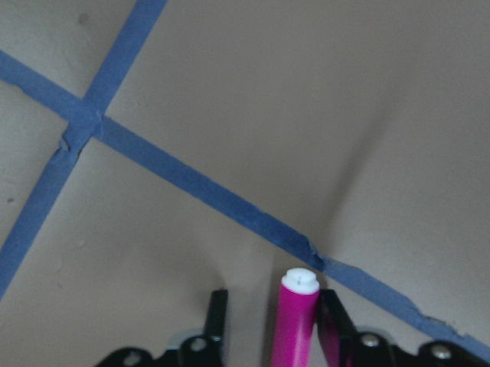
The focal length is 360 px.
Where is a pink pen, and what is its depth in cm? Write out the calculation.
Location: (300, 287)
Edges: (276, 316), (314, 321)
Apparent size = √((314 - 276)² + (321 - 316)²) = 38 px
Actual size ≈ 1.5 cm
Depth = focal length × actual size / apparent size = 360 × 1.5 / 38 = 14.2 cm
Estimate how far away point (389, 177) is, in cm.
14.7
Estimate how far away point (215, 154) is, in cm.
14.4
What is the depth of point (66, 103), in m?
0.140
